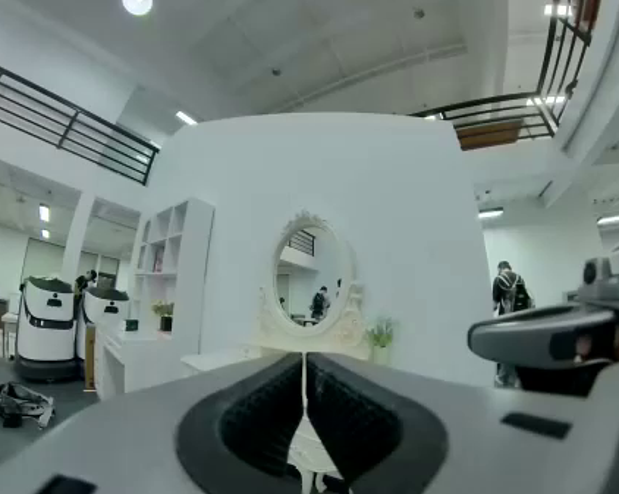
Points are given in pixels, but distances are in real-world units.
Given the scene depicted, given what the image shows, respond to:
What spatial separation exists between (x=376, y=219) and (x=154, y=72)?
5177 millimetres

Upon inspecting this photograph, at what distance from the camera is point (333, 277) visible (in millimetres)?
1178

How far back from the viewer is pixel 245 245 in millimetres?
1580

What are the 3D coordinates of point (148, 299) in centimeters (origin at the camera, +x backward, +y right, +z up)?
(-184.6, -157.7, -53.3)

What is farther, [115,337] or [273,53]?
[273,53]

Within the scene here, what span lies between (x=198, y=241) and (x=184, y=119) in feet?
13.936

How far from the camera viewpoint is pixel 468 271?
862 mm

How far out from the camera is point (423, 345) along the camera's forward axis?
87.6cm

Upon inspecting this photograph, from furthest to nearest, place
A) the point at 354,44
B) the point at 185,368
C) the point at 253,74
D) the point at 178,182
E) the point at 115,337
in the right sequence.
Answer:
the point at 253,74 → the point at 354,44 → the point at 178,182 → the point at 115,337 → the point at 185,368

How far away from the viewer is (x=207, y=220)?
1.858 meters

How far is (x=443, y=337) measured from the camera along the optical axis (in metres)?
0.845

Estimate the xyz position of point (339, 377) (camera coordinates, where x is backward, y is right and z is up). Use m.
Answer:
(-0.084, 0.013, -0.054)

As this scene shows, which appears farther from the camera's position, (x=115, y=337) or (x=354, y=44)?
(x=354, y=44)

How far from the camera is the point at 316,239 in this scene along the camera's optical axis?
4.232ft

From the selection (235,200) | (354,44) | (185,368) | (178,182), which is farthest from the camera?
(354,44)

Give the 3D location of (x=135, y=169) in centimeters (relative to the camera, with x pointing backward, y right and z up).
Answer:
(-323.1, -316.2, 141.5)

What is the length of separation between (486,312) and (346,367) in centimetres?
103.8

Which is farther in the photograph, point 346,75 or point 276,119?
point 346,75

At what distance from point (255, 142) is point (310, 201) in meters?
0.979

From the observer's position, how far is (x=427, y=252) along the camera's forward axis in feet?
3.174

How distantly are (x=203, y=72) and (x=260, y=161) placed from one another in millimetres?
4376

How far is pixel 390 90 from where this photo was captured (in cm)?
448.5

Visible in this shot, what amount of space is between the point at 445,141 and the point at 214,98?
540.3 cm
